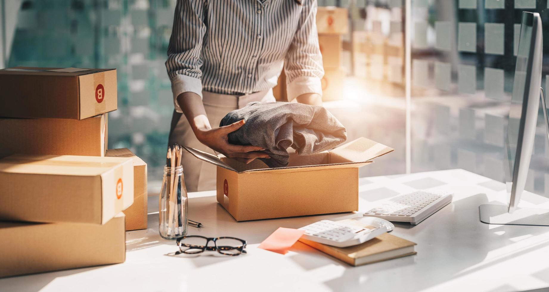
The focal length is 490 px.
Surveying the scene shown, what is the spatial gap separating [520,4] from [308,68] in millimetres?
1246

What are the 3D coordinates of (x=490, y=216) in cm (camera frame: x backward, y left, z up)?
(-117, -52, -17)

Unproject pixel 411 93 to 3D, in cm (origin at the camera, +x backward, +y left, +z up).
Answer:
(-440, -124, 47)

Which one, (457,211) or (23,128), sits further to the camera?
(457,211)

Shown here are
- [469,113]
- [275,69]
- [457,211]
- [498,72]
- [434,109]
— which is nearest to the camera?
[457,211]

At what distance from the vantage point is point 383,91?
10.6 ft

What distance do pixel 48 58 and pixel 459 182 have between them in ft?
7.52

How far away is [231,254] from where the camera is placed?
93 centimetres

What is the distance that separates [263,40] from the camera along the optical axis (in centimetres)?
159

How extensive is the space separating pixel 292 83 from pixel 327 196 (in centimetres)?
59

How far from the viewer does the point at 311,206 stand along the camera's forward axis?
1.17 metres

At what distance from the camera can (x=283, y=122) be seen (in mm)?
1074

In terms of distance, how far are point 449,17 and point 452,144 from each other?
1858 mm

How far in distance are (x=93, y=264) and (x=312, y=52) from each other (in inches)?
41.5

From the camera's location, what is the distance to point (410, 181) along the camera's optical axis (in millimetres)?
1521

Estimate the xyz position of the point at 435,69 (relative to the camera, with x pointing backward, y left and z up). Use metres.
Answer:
(-2.98, -0.99, 0.47)

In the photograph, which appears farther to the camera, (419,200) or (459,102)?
(459,102)

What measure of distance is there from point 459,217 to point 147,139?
86.9 inches

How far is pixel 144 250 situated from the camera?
0.96m

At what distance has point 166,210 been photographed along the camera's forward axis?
1.01 metres

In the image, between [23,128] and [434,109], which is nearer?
[23,128]

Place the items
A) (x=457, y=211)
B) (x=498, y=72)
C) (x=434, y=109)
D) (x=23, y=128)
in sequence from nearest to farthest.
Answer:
1. (x=23, y=128)
2. (x=457, y=211)
3. (x=498, y=72)
4. (x=434, y=109)

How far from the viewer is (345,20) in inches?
99.2
